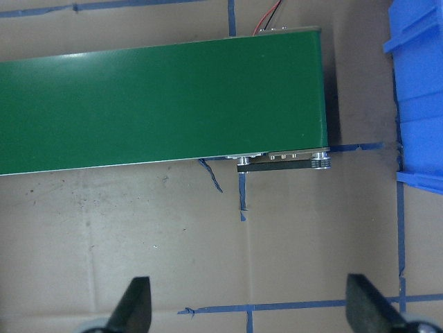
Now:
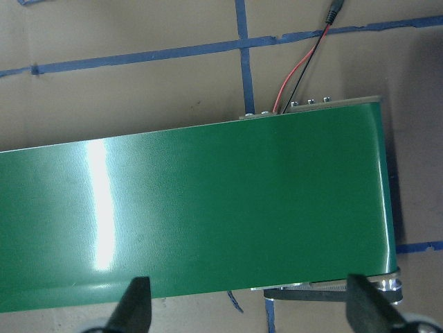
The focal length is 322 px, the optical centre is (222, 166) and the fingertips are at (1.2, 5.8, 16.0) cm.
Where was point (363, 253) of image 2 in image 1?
[304, 133]
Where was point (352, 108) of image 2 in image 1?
[300, 33]
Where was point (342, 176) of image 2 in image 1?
[292, 79]
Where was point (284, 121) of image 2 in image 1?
[254, 40]
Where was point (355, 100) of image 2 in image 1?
[302, 28]
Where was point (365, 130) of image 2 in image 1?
[309, 49]
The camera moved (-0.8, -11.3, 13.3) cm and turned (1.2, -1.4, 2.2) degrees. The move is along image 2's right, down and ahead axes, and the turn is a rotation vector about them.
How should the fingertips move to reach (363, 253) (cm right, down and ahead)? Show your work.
Match in image 1: (304, 133)
Lens distortion: small
With the camera's turn undone = (304, 133) rotated by (-1.2, 1.4, -2.2) degrees = (311, 136)
Shift in y = 136 − 253 = -117 px
Pixels from centre = 136 − 166 = -30 px
Depth = (focal length × move down − pixels from centre × move ahead) ÷ shift = (322 × (-11.3) − (-30) × 13.3) ÷ (-117) = (-3638.6 − (-399)) ÷ (-117) = -3239.6 ÷ (-117) = 27.7 cm
Right of the camera = (x − centre x) × depth ÷ focal length = (363 − 222) × 27.7 ÷ 322 = 12.1 cm
Down from the camera = (y − centre y) × depth ÷ focal length = (253 − 166) × 27.7 ÷ 322 = 7.5 cm
Offset = (right, down, depth) − fingertips = (12.1, 7.5, 27.7) − (1.2, 5.8, 16.0) = (10.9, 1.7, 11.7) cm
If I closed now, would that point be between the fingertips? no
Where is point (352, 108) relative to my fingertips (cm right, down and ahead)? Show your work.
Match in image 1: (300, 33)
Lens distortion: small
With the camera's turn undone = (300, 33) rotated by (-1.2, 1.4, -2.2) degrees = (303, 37)
Shift in y = 37 − 108 = -71 px
Pixels from centre = 37 − 166 = -129 px
Depth = (focal length × move down − pixels from centre × move ahead) ÷ shift = (322 × (-11.3) − (-129) × 13.3) ÷ (-71) = (-3638.6 − (-1715.7)) ÷ (-71) = -1922.9 ÷ (-71) = 27.1 cm
Right of the camera = (x − centre x) × depth ÷ focal length = (352 − 222) × 27.1 ÷ 322 = 10.9 cm
Down from the camera = (y − centre y) × depth ÷ focal length = (108 − 166) × 27.1 ÷ 322 = -4.9 cm
Offset = (right, down, depth) − fingertips = (10.9, -4.9, 27.1) − (1.2, 5.8, 16.0) = (9.7, -10.7, 11.1) cm
If I closed now, would that point be between the fingertips? no
